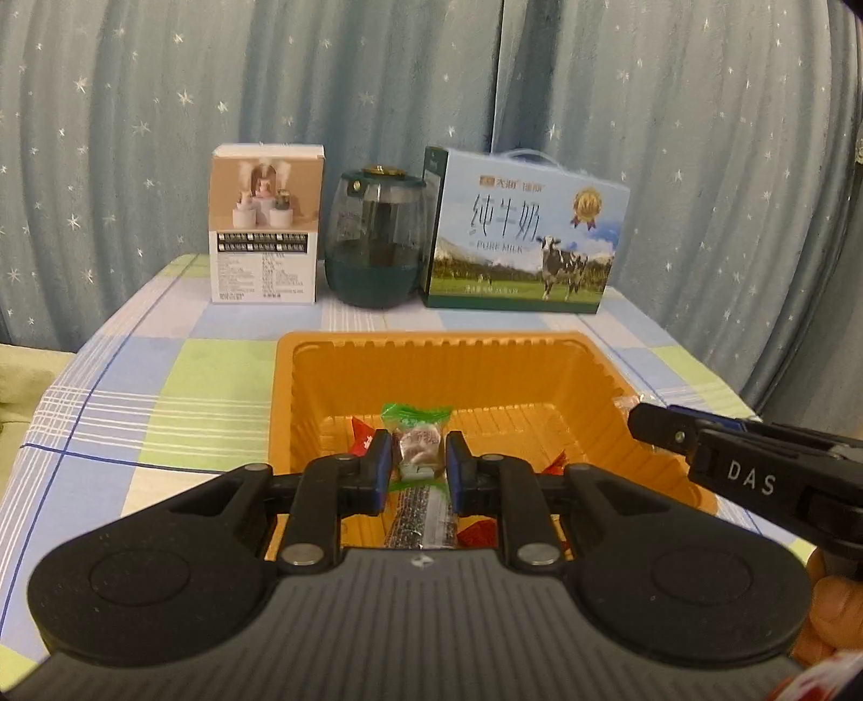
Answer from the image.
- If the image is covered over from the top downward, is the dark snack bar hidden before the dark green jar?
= no
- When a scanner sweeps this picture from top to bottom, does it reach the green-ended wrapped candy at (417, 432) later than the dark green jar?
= yes
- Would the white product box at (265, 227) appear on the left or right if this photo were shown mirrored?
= right
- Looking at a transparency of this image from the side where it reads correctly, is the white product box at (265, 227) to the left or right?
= left
